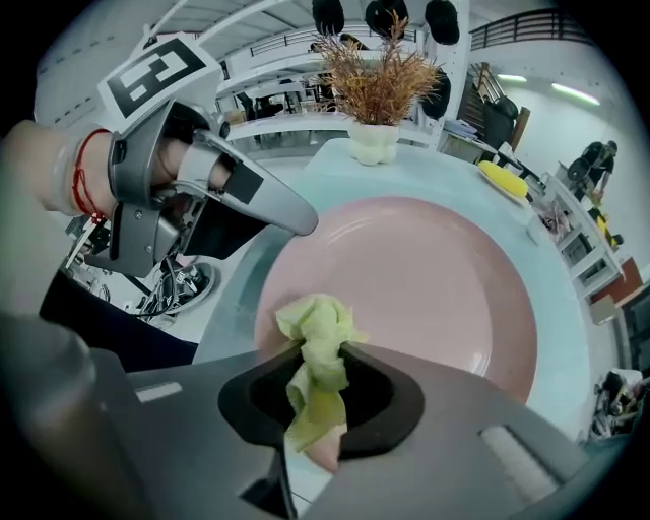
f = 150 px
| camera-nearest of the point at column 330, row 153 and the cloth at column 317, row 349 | The cloth at column 317, row 349 |
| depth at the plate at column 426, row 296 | 0.13 m |
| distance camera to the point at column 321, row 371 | 0.08 m |
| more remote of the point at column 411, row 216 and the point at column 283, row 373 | The point at column 411, row 216 |
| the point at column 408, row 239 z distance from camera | 0.16 m |
